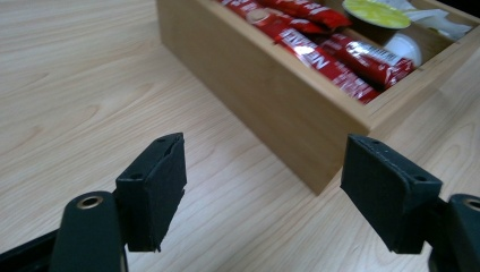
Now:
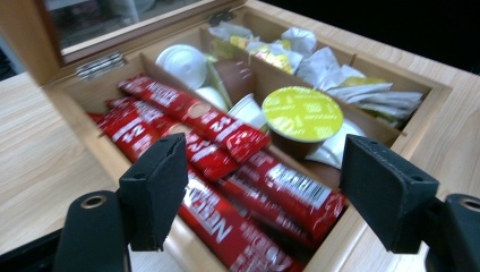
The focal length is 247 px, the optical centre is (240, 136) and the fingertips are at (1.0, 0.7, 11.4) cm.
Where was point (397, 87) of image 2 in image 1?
[451, 19]
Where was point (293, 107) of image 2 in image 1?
[369, 7]
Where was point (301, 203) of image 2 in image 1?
[378, 62]
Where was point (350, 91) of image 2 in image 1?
[410, 14]
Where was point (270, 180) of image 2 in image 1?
[351, 48]
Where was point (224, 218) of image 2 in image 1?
[323, 56]
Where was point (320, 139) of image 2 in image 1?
[393, 28]
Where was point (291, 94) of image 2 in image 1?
[366, 1]
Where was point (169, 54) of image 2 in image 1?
out of view
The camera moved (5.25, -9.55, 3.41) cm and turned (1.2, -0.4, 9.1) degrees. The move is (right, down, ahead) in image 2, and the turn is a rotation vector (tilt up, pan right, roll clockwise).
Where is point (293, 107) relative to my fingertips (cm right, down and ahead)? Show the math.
In image 1: (369, 7)
Lens distortion: small
With the camera's turn undone = (369, 7) rotated by (-1.2, 0.4, -9.1) degrees = (348, -6)
Parallax in y = -6 - 107 = -113 px
Pixels from centre = -6 - 136 = -142 px
Depth = (focal length · move down - pixels from centre · move ahead) / parallax = (247 · (-9.55) - (-142) · 3.41) / (-113) = (-2358.85 - (-484.22)) / (-113) = -1874.63 / (-113) = 16.6 cm
Right of the camera = (x - centre x) · depth / focal length = (293 - 240) · 16.6 / 247 = 3.6 cm
Down from the camera = (y - centre y) · depth / focal length = (107 - 136) · 16.6 / 247 = -1.9 cm
From the fingertips = (right, down, depth) - fingertips = (3.6, -1.9, 16.6) - (1.0, 0.7, 11.4) = (2.6, -2.6, 5.2) cm
If I closed now, would that point be between the fingertips? no
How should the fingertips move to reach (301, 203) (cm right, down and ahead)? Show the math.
In image 1: (378, 62)
Lens distortion: small
With the camera's turn undone = (378, 62) rotated by (-1.2, 0.4, -9.1) degrees = (366, 46)
Parallax in y = 46 - 203 = -157 px
Pixels from centre = 46 - 136 = -90 px
Depth = (focal length · move down - pixels from centre · move ahead) / parallax = (247 · (-9.55) - (-90) · 3.41) / (-157) = (-2358.85 - (-306.9)) / (-157) = -2051.95 / (-157) = 13.1 cm
Right of the camera = (x - centre x) · depth / focal length = (301 - 240) · 13.1 / 247 = 3.2 cm
Down from the camera = (y - centre y) · depth / focal length = (203 - 136) · 13.1 / 247 = 3.6 cm
From the fingertips = (right, down, depth) - fingertips = (3.2, 3.6, 13.1) - (1.0, 0.7, 11.4) = (2.2, 2.9, 1.7) cm
If I closed now, would that point be between the fingertips? no
